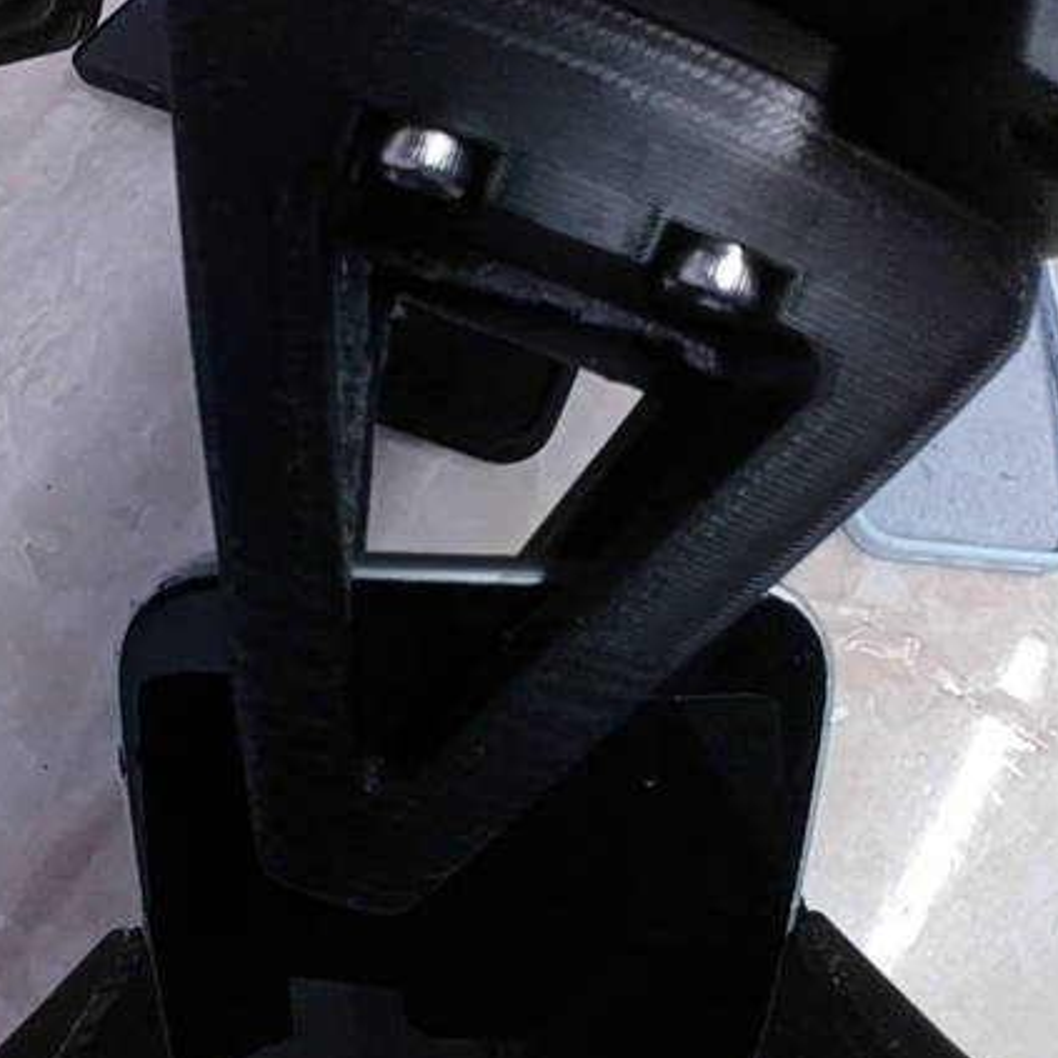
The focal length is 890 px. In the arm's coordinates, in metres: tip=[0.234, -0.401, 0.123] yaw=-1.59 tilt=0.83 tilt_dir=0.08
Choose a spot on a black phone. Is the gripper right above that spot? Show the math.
Black phone: at (649, 886)
Spot straight below the gripper: (461, 974)
Offset right in the picture: about 0.021 m
Offset up in the picture: about 0.009 m
Picture right, in the arm's axes = (cos(yaw), sin(yaw)) = (cos(-1.59), sin(-1.59)) = (-0.019, -1.000)
Picture up, in the arm's axes = (-sin(yaw), cos(yaw)) = (1.000, -0.019)
Move = offset right * picture right + offset up * picture up = 0.021 * (-0.019, -1.000) + 0.009 * (1.000, -0.019) = (0.009, -0.021) m
New position = tip + move = (0.234, -0.401) + (0.009, -0.021) = (0.243, -0.422) m
Length of the move = sqrt(0.009^2 + (-0.021)^2) = 0.023 m
Lined up (within 0.02 m)? 0.023 >= 0.02, so no
